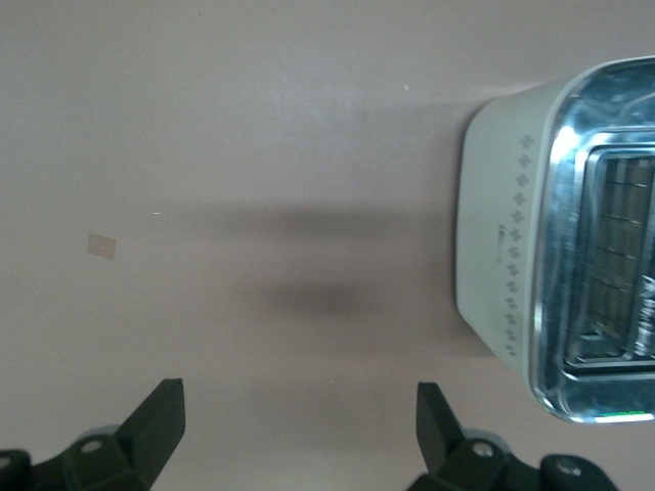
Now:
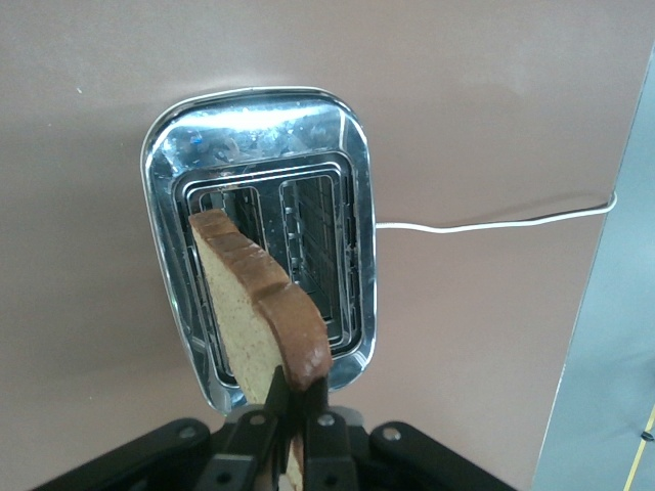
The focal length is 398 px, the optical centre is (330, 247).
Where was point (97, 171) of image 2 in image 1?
[401, 160]
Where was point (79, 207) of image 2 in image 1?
[376, 191]
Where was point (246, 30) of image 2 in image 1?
[564, 41]
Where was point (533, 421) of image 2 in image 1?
out of view
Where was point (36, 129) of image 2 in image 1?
[364, 118]
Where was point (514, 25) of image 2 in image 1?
out of view
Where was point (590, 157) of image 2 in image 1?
out of view
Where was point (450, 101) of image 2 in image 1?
out of view
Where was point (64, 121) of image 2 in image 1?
[388, 113]
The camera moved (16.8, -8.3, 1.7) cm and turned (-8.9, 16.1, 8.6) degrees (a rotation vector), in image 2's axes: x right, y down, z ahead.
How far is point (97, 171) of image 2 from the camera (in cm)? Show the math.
Match in image 1: (401, 160)
Lens distortion: small
Corrected for the turn = (401, 160) rotated by (8.9, -16.1, -8.6) degrees = (270, 91)
Parallax in x = 270 - 97 = 173 px
Pixels from centre = 270 - 330 = -60 px
Depth = (focal length * move right - pixels from centre * move ahead) / parallax = (398 * 16.8 - (-60) * 1.7) / 173 = (6686.4 - (-102)) / 173 = 6788.4 / 173 = 39.2 cm
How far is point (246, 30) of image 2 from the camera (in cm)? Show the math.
Match in image 1: (564, 41)
Lens distortion: small
Corrected for the turn = (564, 41) rotated by (8.9, -16.1, -8.6) degrees = (411, -42)
Parallax in x = 411 - 246 = 165 px
Pixels from centre = 411 - 330 = 81 px
Depth = (focal length * move right - pixels from centre * move ahead) / parallax = (398 * 16.8 - 81 * 1.7) / 165 = (6686.4 - 137.7) / 165 = 6548.7 / 165 = 39.7 cm
